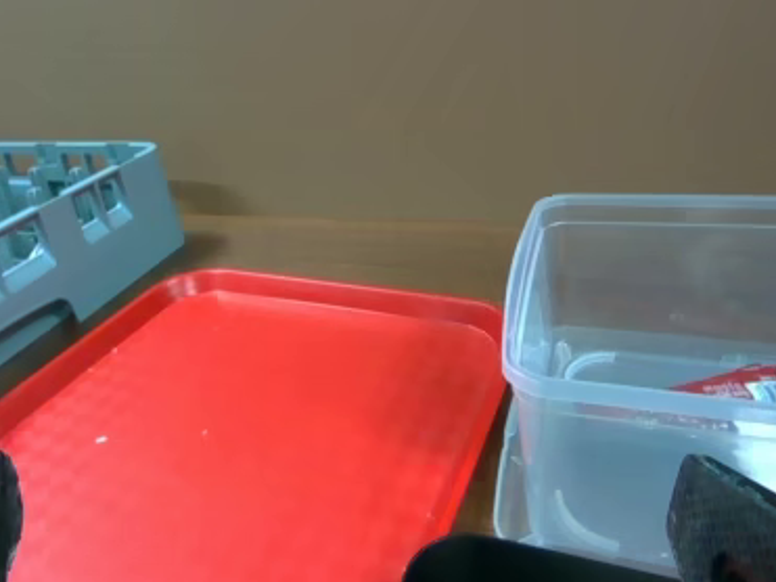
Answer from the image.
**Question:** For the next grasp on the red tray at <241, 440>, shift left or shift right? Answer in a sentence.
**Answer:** The lateral correction needed for the red tray at <241, 440> is to the left.

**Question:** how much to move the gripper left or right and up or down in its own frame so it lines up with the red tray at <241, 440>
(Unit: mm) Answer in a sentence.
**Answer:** Aligning the claw with the red tray at <241, 440> in the gripper frame takes 61mm left and 196mm down.

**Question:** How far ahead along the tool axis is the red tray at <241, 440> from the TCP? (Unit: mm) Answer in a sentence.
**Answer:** The axial distance from the jaws to the red tray at <241, 440> is 232mm.

